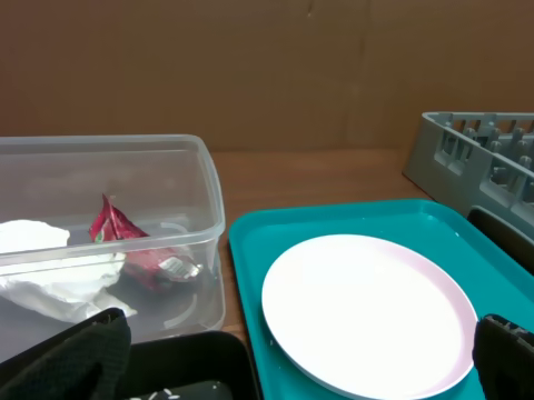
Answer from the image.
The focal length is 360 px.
What distance is the red wrapper at (114, 222) from the robot's fingertips (centimetres)? Number only.
Answer: 31.4
What's the forward offset of the white napkin at (42, 261) from the fingertips along the tool axis (centimetres)? Number only.
Answer: 10.0
Relative to the hand, does the white napkin at (42, 261) fall on the left or right?
Answer: left
What's the range from the camera to the round white plate at (367, 311) (centimetres)? Number only.
Answer: 32.3
The gripper needs to line up with the round white plate at (367, 311); what side-to-side move does that take (centimetres)?
Answer: 5.7 to the right
